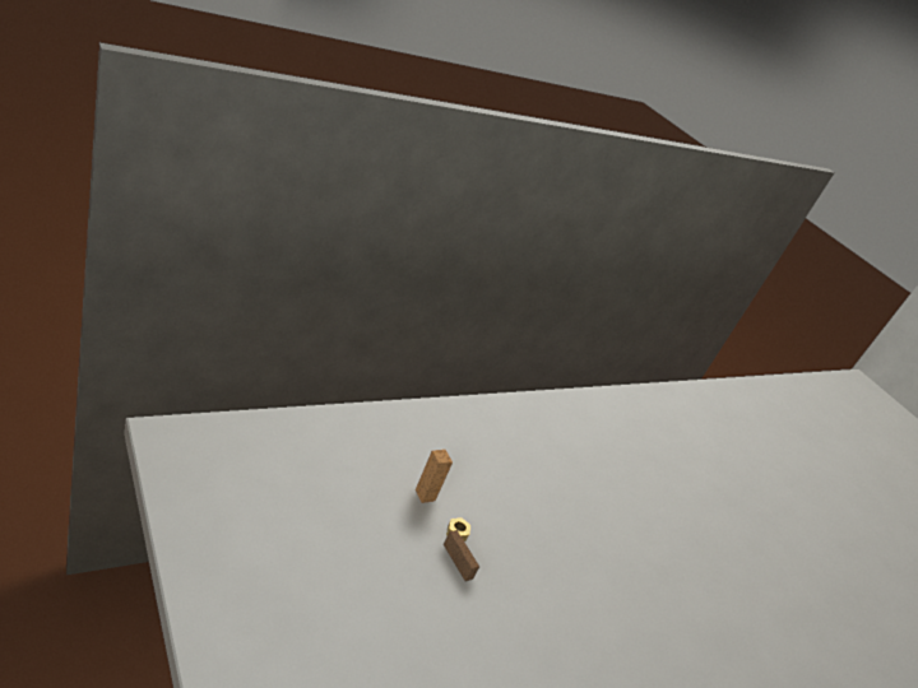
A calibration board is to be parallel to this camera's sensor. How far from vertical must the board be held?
33 degrees

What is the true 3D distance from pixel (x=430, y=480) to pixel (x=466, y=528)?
7.1cm

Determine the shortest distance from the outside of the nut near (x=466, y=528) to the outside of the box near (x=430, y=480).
3.9cm

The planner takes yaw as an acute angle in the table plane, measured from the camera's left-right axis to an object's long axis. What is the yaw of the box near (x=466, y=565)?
60 degrees

